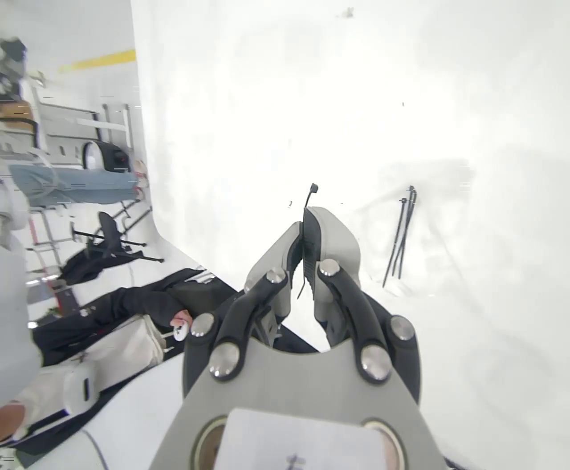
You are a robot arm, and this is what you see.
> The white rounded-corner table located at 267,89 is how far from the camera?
Roughly 10.4 inches from the viewpoint.
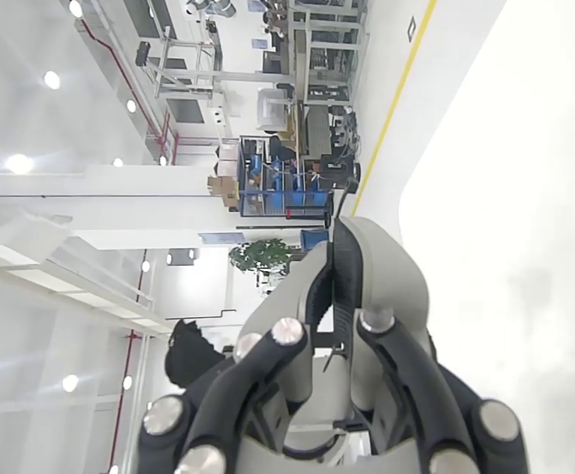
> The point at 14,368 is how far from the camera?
Roughly 195.5 inches from the viewpoint.
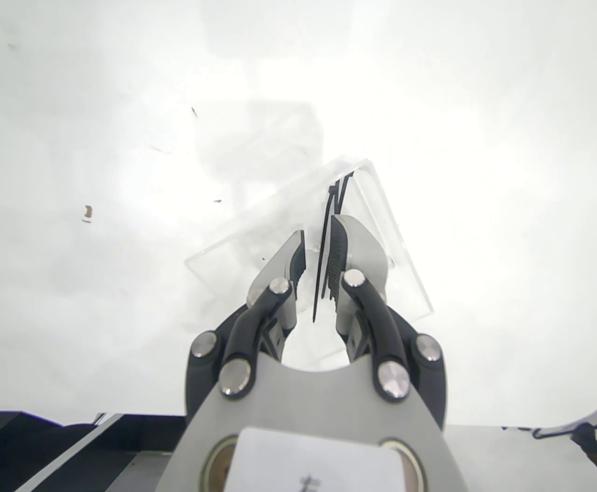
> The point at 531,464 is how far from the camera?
Roughly 64.5 inches from the viewpoint.
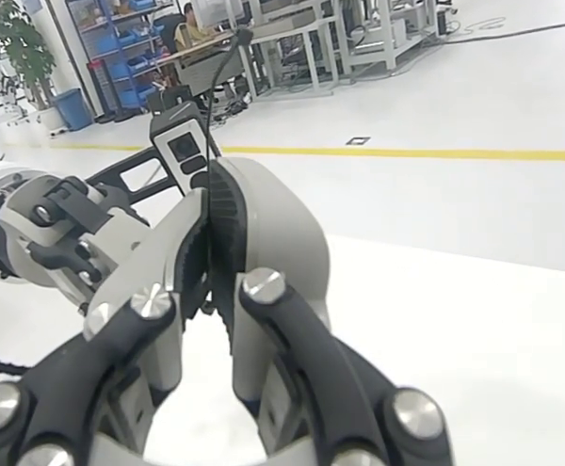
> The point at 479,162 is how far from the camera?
Roughly 87.6 inches from the viewpoint.
